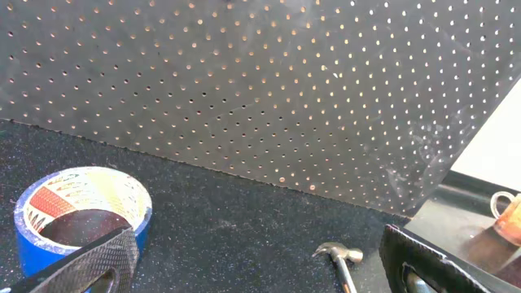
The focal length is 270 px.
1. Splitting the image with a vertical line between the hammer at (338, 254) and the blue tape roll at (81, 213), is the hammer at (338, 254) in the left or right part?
right
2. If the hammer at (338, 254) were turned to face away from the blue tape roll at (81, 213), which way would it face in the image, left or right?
right
